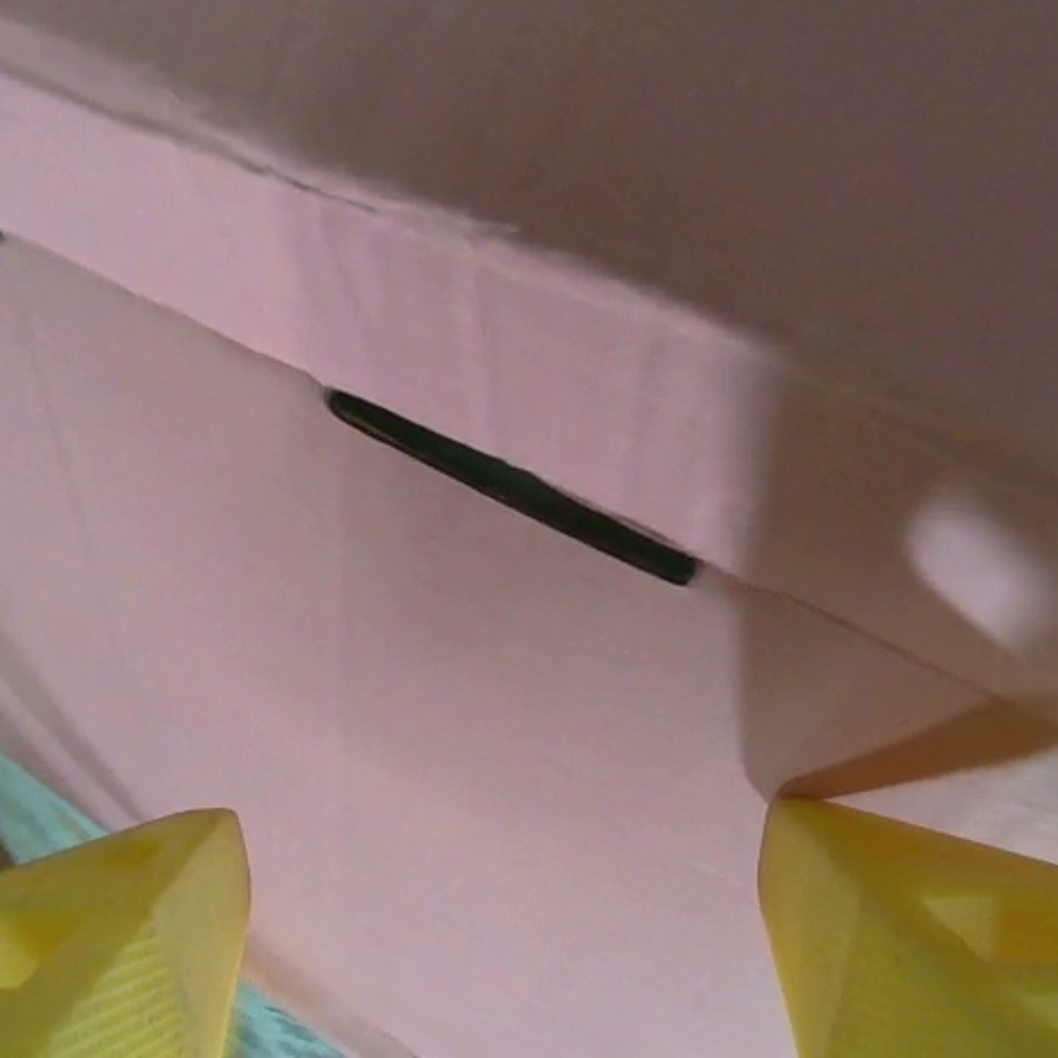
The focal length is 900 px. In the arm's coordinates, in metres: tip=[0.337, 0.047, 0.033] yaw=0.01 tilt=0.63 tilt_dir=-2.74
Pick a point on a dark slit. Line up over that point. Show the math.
Dark slit: pixel (510, 489)
Spot straight below the gripper: (574, 749)
Offset right in the image ≈ -0.009 m
Offset up in the image ≈ 0.035 m
Image right, in the arm's axes = (cos(yaw), sin(yaw)) = (cos(0.01), sin(0.01)) = (1.000, 0.010)
Image up, in the arm's axes = (-sin(yaw), cos(yaw)) = (-0.010, 1.000)
Move = offset right · image right + offset up · image up = -0.009 · (1.000, 0.010) + 0.035 · (-0.010, 1.000) = (-0.009, 0.035) m
Target = tip + move = (0.337, 0.047) + (-0.009, 0.035) = (0.328, 0.082) m
Length of the move = √((-0.009)² + 0.035²) = 0.036 m
Lined up already (within 0.02 m)? 0.036 ≥ 0.02, so no
